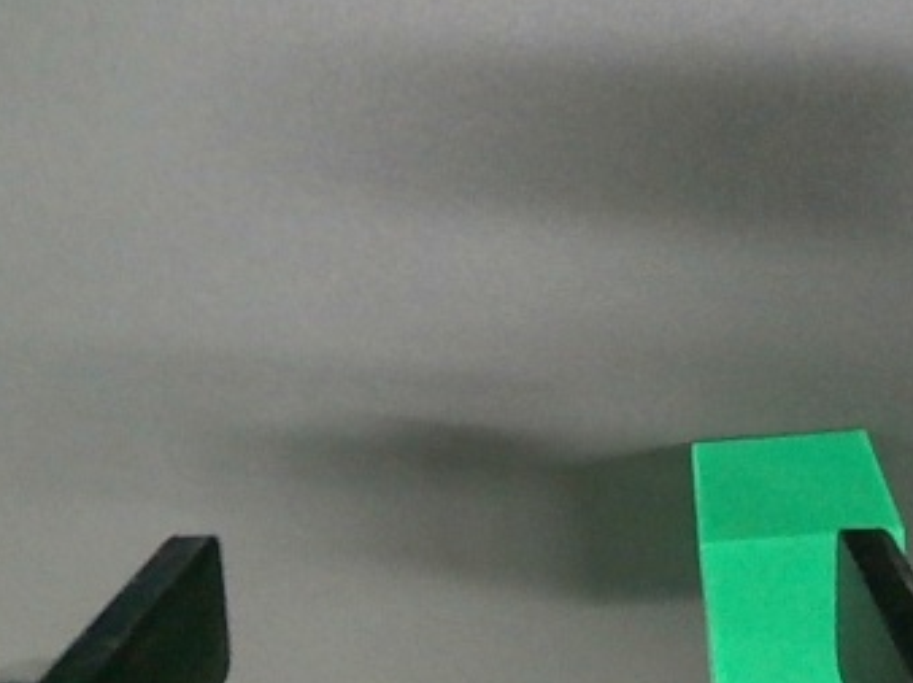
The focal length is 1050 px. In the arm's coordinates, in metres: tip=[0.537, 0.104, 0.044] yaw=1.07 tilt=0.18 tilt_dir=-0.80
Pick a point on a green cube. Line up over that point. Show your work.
Green cube: at (773, 498)
Going straight down, the gripper lands at: (562, 446)
Gap right in the image ≈ 0.040 m
Gap up in the image ≈ 0.000 m
Image right, in the arm's axes = (cos(yaw), sin(yaw)) = (cos(1.07), sin(1.07)) = (0.480, 0.877)
Image up, in the arm's axes = (-sin(yaw), cos(yaw)) = (-0.877, 0.480)
Move = gap right × image right + gap up × image up = 0.040 × (0.480, 0.877) + 0.000 × (-0.877, 0.480) = (0.019, 0.035) m
New position = tip + move = (0.537, 0.104) + (0.019, 0.035) = (0.556, 0.139) m
Distance to move = √(0.019² + 0.035²) = 0.040 m
Already lined up (within 0.02 m)? 0.040 ≥ 0.02, so no
